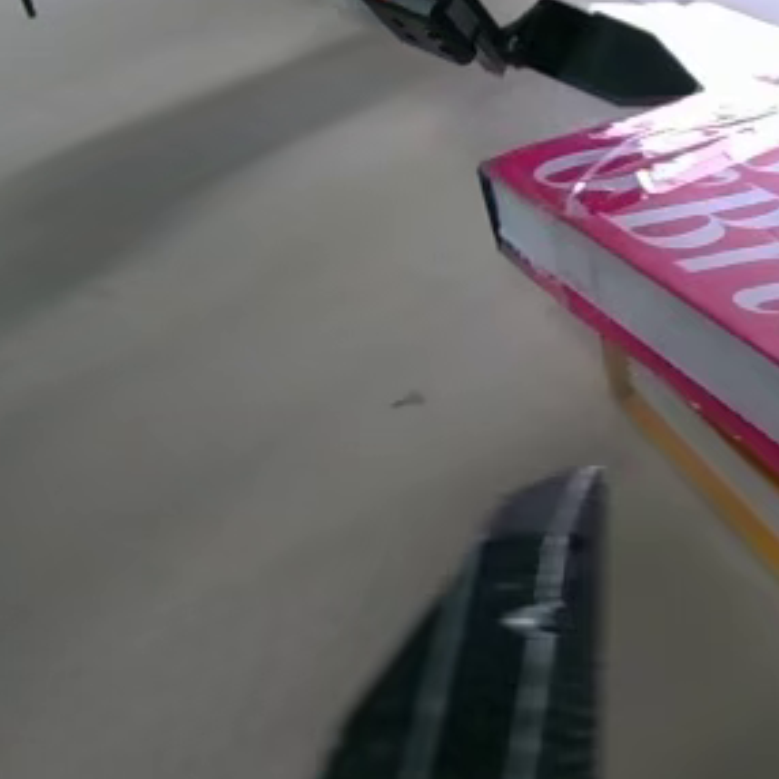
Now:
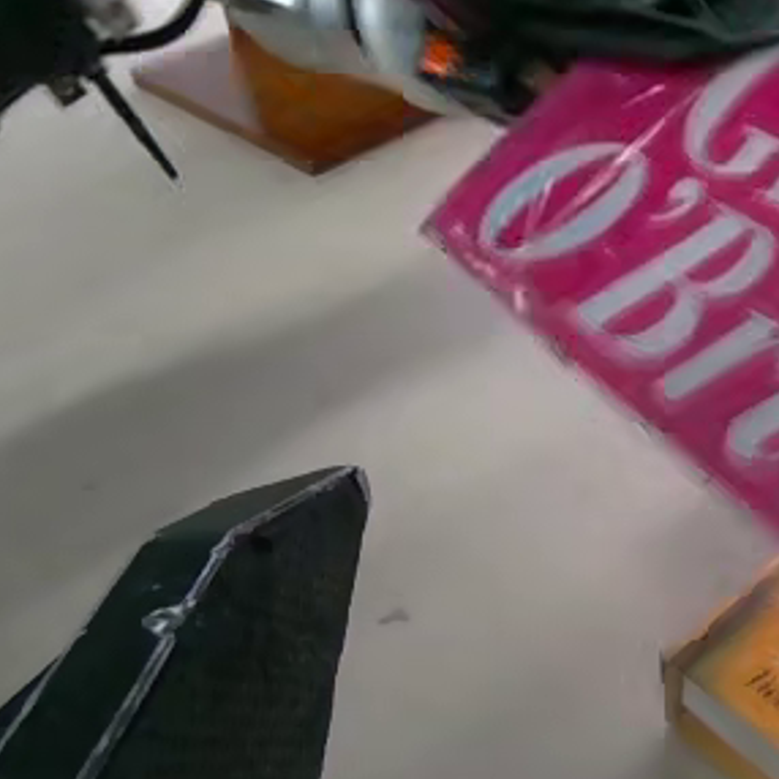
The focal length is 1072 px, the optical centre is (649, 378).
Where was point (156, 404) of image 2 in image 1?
[177, 211]
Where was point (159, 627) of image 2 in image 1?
on the gripper
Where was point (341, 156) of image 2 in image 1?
out of view
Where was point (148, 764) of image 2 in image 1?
on the gripper
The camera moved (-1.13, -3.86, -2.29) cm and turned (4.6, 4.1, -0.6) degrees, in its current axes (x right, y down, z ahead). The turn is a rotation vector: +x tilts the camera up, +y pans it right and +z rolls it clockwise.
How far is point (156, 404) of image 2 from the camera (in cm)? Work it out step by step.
Match in image 1: (177, 211)
Lens distortion: small
Without the rotation = (177, 211) rotated by (-4.6, -4.1, 0.6) degrees = (89, 289)
Shift in y = 289 - 404 = -115 px
Pixels from centre = 289 - 378 = -89 px
Depth = (focal length * move down - pixels from centre * move ahead) / shift = (1072 * (-3.86) - (-89) * (-2.29)) / (-115) = (-4137.92 - 203.81) / (-115) = -4341.73 / (-115) = 37.8 cm
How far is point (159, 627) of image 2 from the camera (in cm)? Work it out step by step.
Match in image 1: it moves with the camera, so can't triangulate
Depth by eye ≈ 6.7 cm
